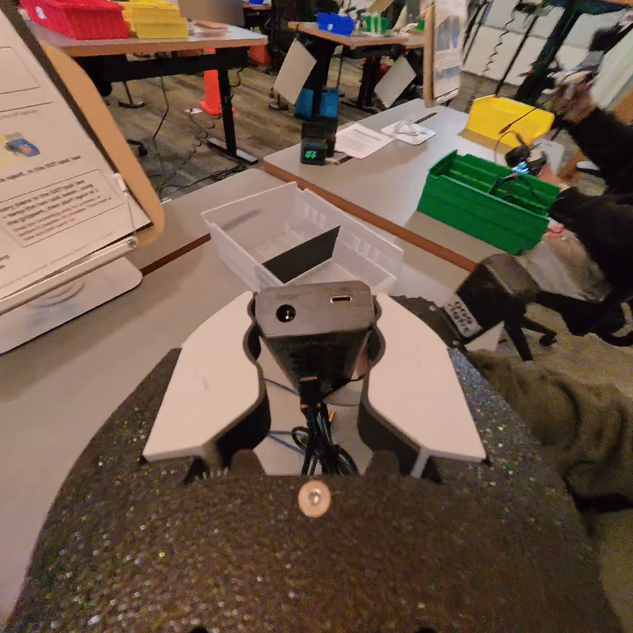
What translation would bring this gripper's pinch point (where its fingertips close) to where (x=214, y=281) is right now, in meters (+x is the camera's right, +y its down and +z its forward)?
(-0.191, -0.056, 0.353)

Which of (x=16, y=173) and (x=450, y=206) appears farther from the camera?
(x=450, y=206)

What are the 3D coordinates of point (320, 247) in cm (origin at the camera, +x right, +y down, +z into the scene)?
(0.8, -13.3, 50.8)

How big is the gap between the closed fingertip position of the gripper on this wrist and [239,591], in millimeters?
116

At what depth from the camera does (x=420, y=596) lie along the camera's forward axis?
0.039 metres

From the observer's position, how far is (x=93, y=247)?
1.161 feet

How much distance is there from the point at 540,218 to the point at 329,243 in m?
0.446

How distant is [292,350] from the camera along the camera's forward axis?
0.394 feet

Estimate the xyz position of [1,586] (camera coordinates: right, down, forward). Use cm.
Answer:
(-28.4, 24.3, 23.9)

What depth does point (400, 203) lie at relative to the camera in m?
0.722

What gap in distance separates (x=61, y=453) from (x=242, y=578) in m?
0.405

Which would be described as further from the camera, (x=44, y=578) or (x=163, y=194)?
(x=163, y=194)

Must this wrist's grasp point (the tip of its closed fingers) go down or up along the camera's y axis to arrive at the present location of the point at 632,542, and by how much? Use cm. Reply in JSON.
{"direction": "down", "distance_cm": 21.7}

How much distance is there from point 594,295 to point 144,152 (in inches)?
114.66

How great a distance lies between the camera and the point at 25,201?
0.305 m

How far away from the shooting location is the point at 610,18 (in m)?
3.579

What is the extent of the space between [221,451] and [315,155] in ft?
2.865

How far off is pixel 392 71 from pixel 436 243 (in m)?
3.999

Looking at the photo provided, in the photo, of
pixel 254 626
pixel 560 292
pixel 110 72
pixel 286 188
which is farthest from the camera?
pixel 110 72

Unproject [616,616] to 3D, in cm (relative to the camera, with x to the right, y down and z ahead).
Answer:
(24.0, 24.0, 21.2)

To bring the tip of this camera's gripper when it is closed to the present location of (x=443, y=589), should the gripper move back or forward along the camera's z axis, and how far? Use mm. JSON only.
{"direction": "back", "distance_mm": 104}

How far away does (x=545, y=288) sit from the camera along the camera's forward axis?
867 millimetres

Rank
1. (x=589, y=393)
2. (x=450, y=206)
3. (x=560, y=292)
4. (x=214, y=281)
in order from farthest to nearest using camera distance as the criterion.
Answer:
(x=560, y=292), (x=450, y=206), (x=214, y=281), (x=589, y=393)

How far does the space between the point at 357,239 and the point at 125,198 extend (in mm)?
371

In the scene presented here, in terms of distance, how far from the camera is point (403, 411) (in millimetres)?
69

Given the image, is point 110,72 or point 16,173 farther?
point 110,72

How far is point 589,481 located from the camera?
0.325 meters
